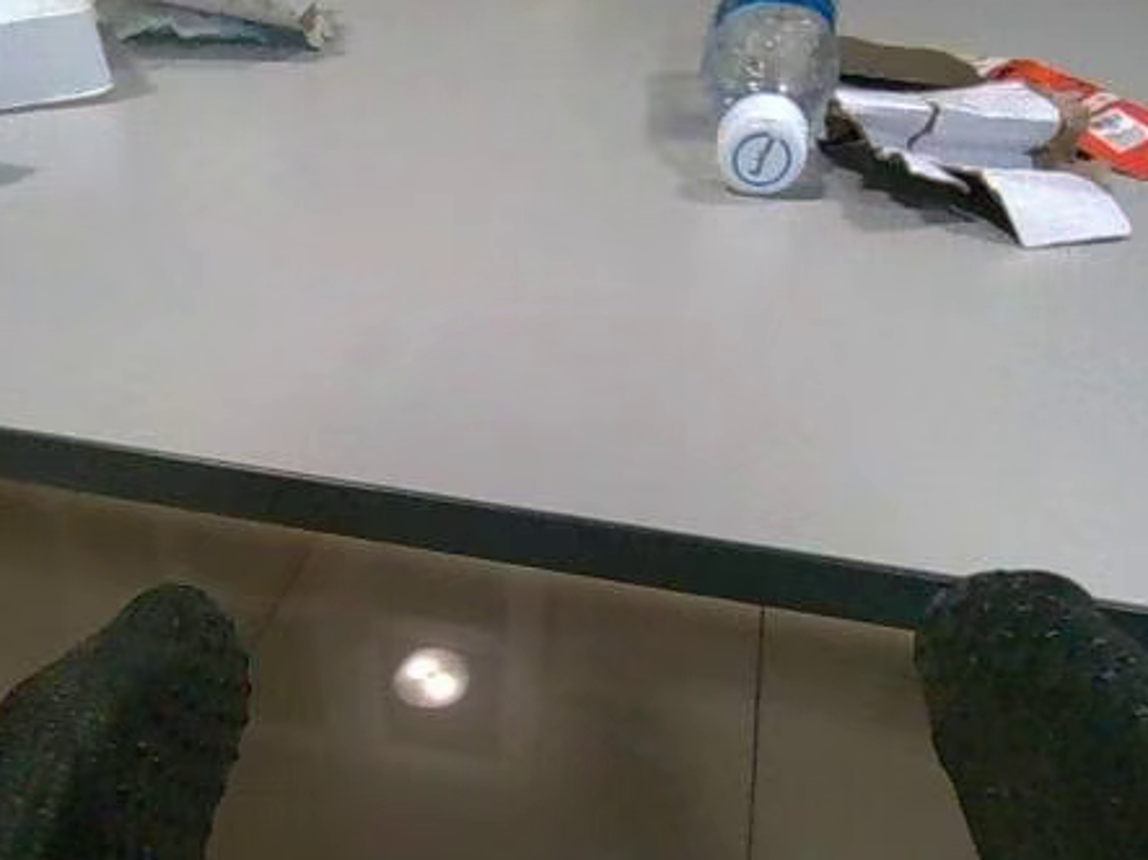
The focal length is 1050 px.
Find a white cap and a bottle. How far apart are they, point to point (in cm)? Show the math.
White cap: at (763, 146), depth ≈ 37.5 cm
Bottle: at (768, 60), depth ≈ 39.6 cm
Difference across the image ≈ 4.1 cm
Depth difference = 39.6 - 37.5 = 2.1 cm
Distance = sqrt(difference across the image^2 + depth difference^2) = sqrt(4.1^2 + 2.1^2) = 4.6 cm
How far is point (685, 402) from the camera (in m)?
0.29
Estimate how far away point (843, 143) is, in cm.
40.2
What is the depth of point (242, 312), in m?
0.33
